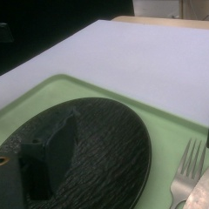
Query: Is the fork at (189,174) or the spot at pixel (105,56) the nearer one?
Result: fork at (189,174)
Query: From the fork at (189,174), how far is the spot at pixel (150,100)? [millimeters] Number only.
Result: 132
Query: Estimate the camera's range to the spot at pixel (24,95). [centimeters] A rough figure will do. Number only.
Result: 39
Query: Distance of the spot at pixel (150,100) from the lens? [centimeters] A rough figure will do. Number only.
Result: 29
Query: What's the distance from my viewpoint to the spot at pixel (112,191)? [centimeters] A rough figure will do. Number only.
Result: 19
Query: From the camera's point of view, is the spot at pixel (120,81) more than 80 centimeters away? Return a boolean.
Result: false
